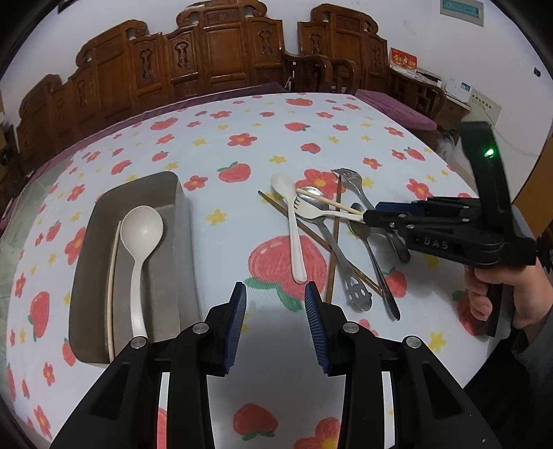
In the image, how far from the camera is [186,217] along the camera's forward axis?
0.228m

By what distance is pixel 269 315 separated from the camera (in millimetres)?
181

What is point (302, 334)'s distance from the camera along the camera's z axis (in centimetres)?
17.0

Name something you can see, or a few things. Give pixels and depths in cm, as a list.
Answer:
- strawberry-and-flower tablecloth (242, 145): 35.8 cm
- beige long-handled ladle (140, 249): 20.4 cm
- white plastic spoon (292, 225): 23.8 cm
- grey rectangular metal tray (104, 276): 18.6 cm

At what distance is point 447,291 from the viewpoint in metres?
0.186

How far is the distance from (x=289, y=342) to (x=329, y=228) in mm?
135

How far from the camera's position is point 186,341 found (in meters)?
0.068

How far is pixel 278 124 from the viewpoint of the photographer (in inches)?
16.36

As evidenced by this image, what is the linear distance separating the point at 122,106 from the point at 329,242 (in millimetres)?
1388

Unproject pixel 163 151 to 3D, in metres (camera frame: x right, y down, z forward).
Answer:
(-0.224, -0.166, 0.359)

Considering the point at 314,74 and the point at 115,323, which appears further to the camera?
the point at 314,74

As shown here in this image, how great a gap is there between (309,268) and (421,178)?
0.967 feet

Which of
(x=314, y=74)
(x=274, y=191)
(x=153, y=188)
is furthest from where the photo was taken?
(x=314, y=74)

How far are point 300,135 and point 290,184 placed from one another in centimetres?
16.8

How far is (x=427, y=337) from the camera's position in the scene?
158mm

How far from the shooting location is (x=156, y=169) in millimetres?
321

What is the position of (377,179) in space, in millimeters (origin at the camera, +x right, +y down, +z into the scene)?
(163, -89, 304)
